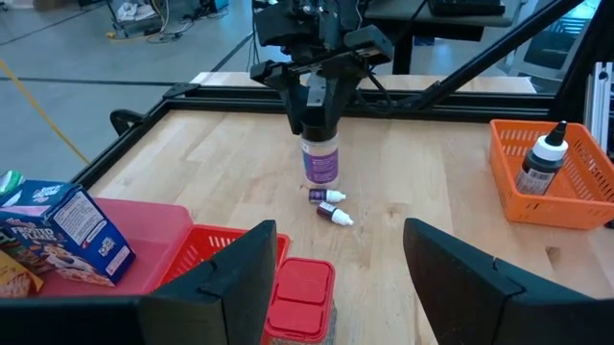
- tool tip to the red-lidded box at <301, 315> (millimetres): 149
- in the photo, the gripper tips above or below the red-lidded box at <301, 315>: above
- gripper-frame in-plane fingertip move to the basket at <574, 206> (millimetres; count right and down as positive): [270, 87]
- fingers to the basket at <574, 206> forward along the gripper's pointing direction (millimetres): 200
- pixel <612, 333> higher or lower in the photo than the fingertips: lower
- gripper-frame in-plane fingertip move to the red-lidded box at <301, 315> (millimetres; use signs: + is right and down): [-16, 121]
